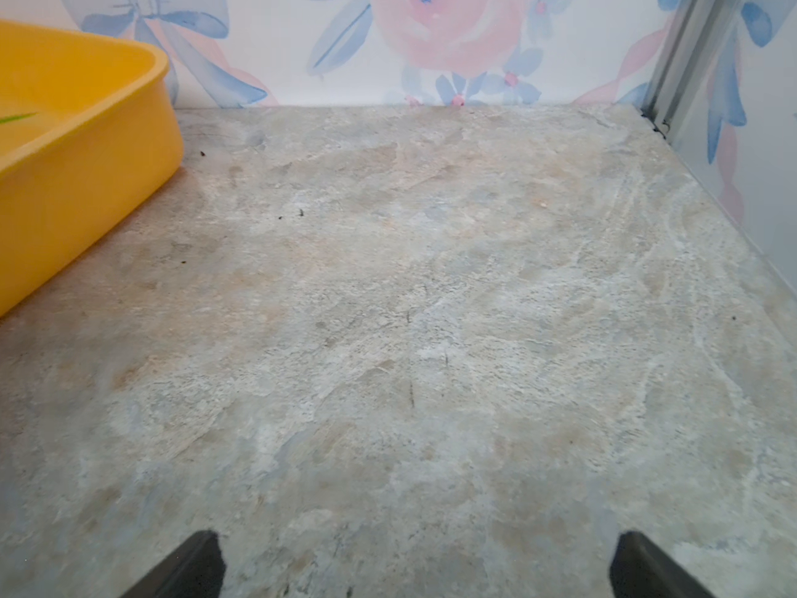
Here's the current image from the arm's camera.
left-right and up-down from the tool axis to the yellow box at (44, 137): left: 21.1 centimetres, up: 6.9 centimetres
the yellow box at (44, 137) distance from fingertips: 28.6 centimetres
